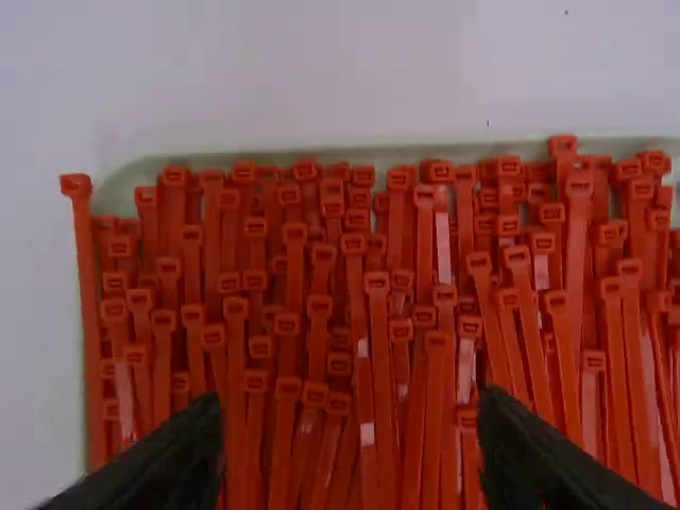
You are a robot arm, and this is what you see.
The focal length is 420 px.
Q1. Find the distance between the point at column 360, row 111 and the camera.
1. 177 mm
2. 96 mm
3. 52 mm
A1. 1

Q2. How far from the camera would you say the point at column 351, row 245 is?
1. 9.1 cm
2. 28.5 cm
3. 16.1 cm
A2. 3

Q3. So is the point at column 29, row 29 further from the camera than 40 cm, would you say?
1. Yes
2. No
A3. 2

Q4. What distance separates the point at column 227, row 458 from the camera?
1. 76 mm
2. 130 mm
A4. 1

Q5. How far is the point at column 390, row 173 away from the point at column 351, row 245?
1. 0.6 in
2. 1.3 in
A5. 2

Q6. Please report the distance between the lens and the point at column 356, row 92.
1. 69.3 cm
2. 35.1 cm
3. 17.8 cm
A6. 3

